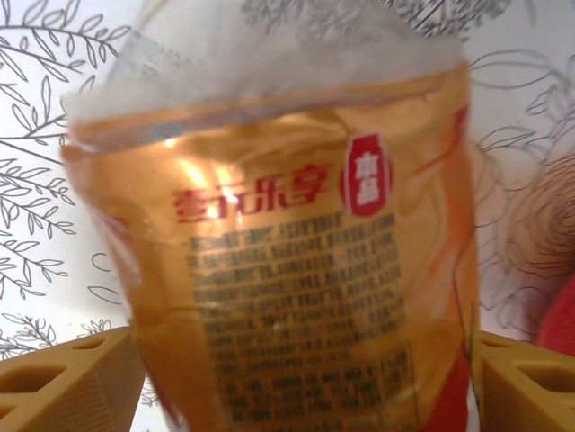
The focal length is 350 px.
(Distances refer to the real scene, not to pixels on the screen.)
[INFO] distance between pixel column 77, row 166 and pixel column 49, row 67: 22 mm
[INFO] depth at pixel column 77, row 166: 86 mm
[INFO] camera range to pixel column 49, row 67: 77 mm
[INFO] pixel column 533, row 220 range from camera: 99 mm
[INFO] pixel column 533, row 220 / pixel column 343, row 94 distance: 67 mm
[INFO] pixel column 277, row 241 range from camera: 55 mm
